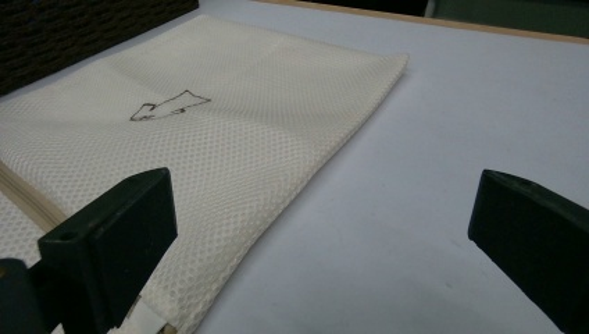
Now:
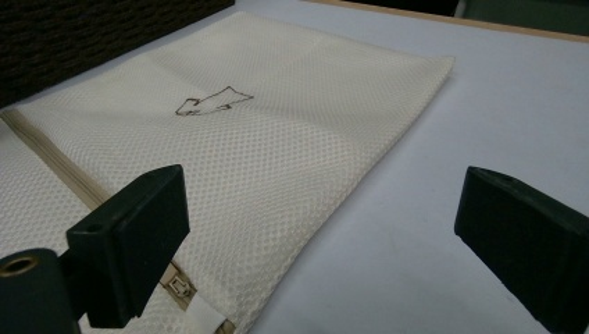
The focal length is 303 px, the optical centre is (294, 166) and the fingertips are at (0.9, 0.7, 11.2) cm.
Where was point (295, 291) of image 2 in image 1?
[239, 291]
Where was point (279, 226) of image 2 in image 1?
[224, 227]
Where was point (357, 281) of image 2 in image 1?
[304, 277]
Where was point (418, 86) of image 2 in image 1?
[373, 84]
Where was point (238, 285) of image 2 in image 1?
[180, 289]
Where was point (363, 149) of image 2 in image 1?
[313, 147]
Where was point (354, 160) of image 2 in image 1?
[304, 158]
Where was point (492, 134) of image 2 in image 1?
[446, 128]
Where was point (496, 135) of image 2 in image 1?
[450, 130]
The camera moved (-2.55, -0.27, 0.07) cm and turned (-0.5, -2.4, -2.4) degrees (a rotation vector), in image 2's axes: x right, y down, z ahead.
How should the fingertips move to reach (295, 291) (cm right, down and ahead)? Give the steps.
Match in image 1: (239, 291)
Lens distortion: small
Corrected for the turn = (239, 291) rotated by (0.5, 2.4, 2.4) degrees = (247, 285)
Parallax in x = 247 - 295 = -48 px
Pixels from centre = 247 - 294 = -47 px
Depth = (focal length · move right - pixels from centre · move ahead) / parallax = (303 · (-2.55) - (-47) · 0.07) / (-48) = (-772.65 - (-3.29)) / (-48) = -769.36 / (-48) = 16.0 cm
Right of the camera = (x - centre x) · depth / focal length = (295 - 294) · 16.0 / 303 = 0.1 cm
Down from the camera = (y - centre y) · depth / focal length = (291 - 166) · 16.0 / 303 = 6.6 cm
Offset = (right, down, depth) - fingertips = (0.1, 6.6, 16.0) - (0.9, 0.7, 11.2) = (-0.8, 5.9, 4.8) cm
Would the fingertips close on that exact spot? no
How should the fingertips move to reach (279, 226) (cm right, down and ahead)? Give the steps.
Match in image 1: (224, 227)
Lens distortion: small
Corrected for the turn = (224, 227) rotated by (0.5, 2.4, 2.4) degrees = (235, 221)
Parallax in x = 235 - 279 = -44 px
Pixels from centre = 235 - 294 = -59 px
Depth = (focal length · move right - pixels from centre · move ahead) / parallax = (303 · (-2.55) - (-59) · 0.07) / (-44) = (-772.65 - (-4.13)) / (-44) = -768.52 / (-44) = 17.5 cm
Right of the camera = (x - centre x) · depth / focal length = (279 - 294) · 17.5 / 303 = -0.9 cm
Down from the camera = (y - centre y) · depth / focal length = (226 - 166) · 17.5 / 303 = 3.5 cm
Offset = (right, down, depth) - fingertips = (-0.9, 3.5, 17.5) - (0.9, 0.7, 11.2) = (-1.8, 2.8, 6.3) cm
Would the fingertips close on that exact spot? no
